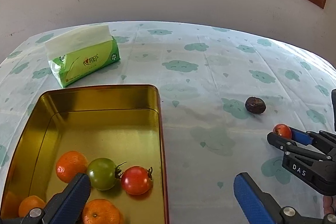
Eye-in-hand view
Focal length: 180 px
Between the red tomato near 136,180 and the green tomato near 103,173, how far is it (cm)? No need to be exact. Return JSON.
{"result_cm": 4}
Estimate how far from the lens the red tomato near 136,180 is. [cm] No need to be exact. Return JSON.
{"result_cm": 18}
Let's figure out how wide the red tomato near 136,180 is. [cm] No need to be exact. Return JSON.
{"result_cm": 3}
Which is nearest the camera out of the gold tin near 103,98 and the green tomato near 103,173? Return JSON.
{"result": "green tomato"}
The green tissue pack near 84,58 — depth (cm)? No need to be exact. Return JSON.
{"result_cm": 29}
